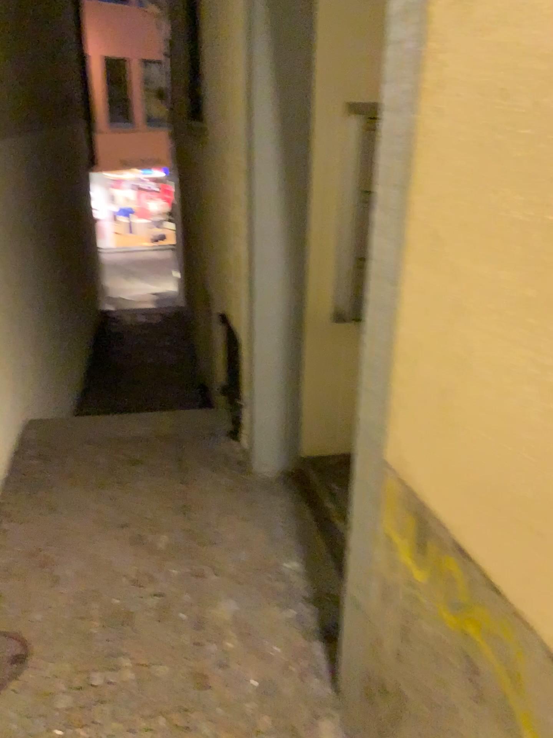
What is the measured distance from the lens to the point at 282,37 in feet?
8.61

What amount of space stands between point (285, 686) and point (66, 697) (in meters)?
0.74

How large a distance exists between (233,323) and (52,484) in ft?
4.24

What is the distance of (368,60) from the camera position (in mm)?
2658

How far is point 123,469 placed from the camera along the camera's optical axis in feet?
11.2

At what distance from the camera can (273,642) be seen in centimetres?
230

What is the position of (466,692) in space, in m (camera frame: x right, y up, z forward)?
(0.34, -0.59, 1.10)

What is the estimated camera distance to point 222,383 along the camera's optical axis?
4.19m

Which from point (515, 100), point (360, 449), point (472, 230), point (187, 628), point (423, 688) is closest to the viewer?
point (515, 100)

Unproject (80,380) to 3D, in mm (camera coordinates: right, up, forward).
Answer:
(-1418, -143, 4473)

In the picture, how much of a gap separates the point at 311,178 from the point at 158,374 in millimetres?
2201

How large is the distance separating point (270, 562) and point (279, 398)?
0.89 metres

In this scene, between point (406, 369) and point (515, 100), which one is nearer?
point (515, 100)

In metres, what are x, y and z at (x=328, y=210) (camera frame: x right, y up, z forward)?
(0.25, 0.70, 2.87)

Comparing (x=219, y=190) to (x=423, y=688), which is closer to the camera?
(x=423, y=688)

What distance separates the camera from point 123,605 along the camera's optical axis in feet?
8.13

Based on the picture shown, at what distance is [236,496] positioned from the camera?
318 cm

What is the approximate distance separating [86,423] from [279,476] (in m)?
1.35

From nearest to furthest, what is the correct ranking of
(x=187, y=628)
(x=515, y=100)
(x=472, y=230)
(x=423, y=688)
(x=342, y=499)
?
(x=515, y=100) < (x=472, y=230) < (x=423, y=688) < (x=187, y=628) < (x=342, y=499)

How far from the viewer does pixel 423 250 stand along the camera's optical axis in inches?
45.9

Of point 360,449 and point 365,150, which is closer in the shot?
point 360,449

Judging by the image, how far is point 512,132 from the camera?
0.87 m

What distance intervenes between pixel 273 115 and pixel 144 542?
2.01 meters
